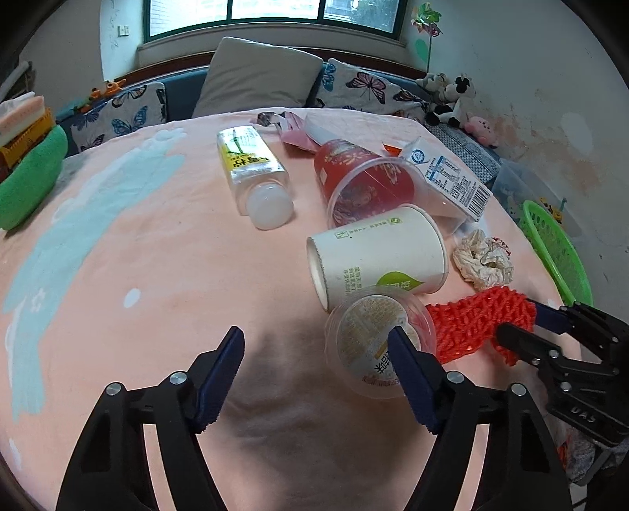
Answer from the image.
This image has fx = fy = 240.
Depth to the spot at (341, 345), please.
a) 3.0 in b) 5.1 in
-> b) 5.1 in
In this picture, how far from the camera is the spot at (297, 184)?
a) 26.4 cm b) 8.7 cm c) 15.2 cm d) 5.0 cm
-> a) 26.4 cm
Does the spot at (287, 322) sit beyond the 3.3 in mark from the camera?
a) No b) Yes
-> b) Yes
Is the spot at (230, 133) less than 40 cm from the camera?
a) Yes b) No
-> a) Yes
